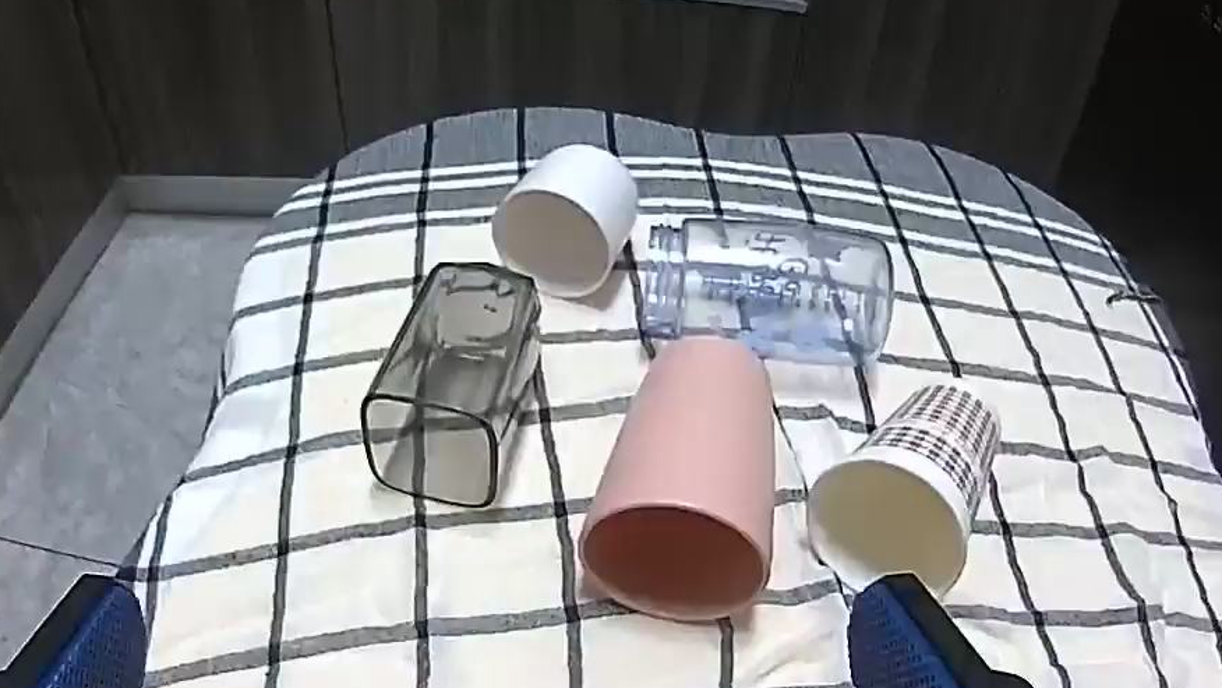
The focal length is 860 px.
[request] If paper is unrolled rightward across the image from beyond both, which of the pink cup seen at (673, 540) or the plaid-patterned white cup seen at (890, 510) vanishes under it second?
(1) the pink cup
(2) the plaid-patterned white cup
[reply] 2
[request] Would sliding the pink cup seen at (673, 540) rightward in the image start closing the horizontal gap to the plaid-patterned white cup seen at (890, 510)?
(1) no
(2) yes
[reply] 2
